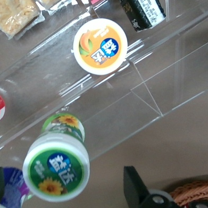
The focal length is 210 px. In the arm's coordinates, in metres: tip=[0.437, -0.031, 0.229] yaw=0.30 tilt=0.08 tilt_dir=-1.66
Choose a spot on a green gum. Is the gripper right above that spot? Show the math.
Green gum: pixel (56, 167)
Going straight down, the gripper lands at: (66, 162)
Gap right in the picture ≈ -0.008 m
Gap up in the picture ≈ -0.004 m
Picture right, in the arm's axes = (cos(yaw), sin(yaw)) = (cos(0.30), sin(0.30)) = (0.955, 0.296)
Picture up, in the arm's axes = (-sin(yaw), cos(yaw)) = (-0.296, 0.955)
Move = gap right * picture right + gap up * picture up = -0.008 * (0.955, 0.296) + (-0.004) * (-0.296, 0.955) = (-0.006, -0.006) m
New position = tip + move = (0.437, -0.031) + (-0.006, -0.006) = (0.431, -0.037) m
Distance to move = sqrt((-0.006)^2 + (-0.006)^2) = 0.008 m
Lined up (within 0.02 m)? 0.008 < 0.02, so yes
